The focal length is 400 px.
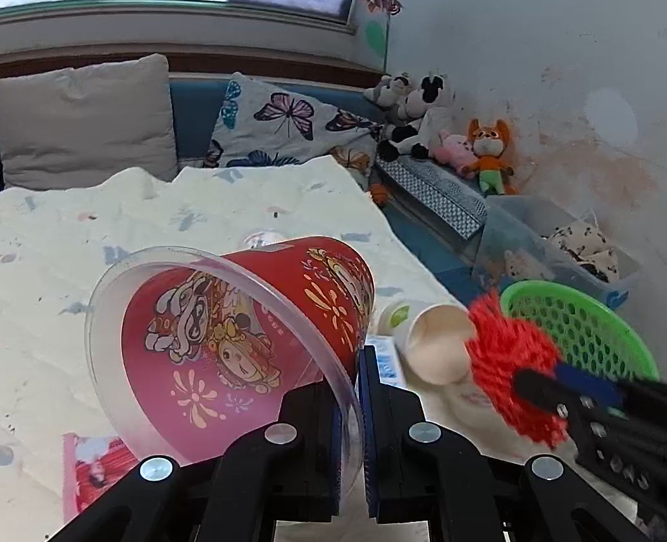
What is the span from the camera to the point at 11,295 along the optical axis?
0.320 m

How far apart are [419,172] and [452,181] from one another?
0.151 meters

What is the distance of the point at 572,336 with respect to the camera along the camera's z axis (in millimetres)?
565

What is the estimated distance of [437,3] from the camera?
4.536 feet

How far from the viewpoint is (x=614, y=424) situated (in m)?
0.133

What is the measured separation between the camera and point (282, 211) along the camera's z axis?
57.8 centimetres

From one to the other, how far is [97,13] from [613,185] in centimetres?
216.6

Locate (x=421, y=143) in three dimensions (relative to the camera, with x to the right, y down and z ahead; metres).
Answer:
(0.316, -0.460, 1.367)

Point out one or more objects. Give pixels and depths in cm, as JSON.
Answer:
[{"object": "red printed cup", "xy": [243, 328], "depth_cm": 14.8}]

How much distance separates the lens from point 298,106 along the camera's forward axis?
1.260m

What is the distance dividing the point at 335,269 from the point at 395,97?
1.494m

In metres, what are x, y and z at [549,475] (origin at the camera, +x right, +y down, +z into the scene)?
(0.041, 0.040, 0.061)

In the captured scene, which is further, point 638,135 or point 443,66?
point 443,66

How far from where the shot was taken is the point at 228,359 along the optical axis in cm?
14.4

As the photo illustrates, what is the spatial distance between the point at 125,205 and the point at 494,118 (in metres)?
1.251

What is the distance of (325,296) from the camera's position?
0.117 metres

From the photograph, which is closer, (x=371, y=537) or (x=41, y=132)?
(x=371, y=537)

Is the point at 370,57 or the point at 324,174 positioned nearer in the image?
the point at 324,174
